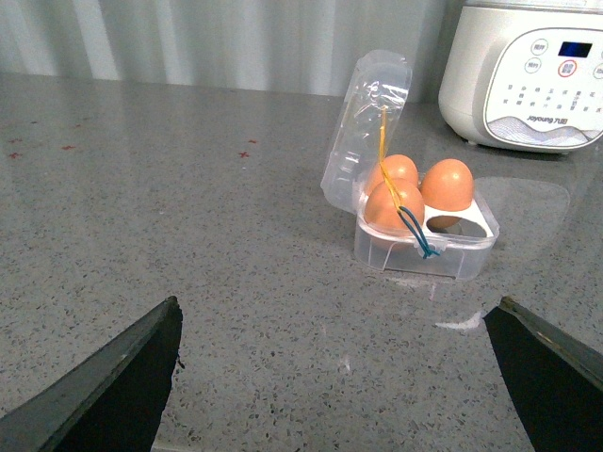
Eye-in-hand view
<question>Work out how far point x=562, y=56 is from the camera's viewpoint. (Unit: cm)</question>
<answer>41.8 cm.</answer>
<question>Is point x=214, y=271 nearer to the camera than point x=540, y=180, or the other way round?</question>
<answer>Point x=214, y=271.</answer>
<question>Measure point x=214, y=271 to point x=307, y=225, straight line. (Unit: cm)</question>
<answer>9.4 cm.</answer>
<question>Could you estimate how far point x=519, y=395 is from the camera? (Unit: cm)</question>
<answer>8.9 cm.</answer>
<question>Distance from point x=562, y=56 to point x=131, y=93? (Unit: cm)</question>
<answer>66.2 cm.</answer>
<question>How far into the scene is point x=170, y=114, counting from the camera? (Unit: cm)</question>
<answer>58.5 cm.</answer>
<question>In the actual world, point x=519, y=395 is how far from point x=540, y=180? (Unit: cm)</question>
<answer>43.0 cm.</answer>
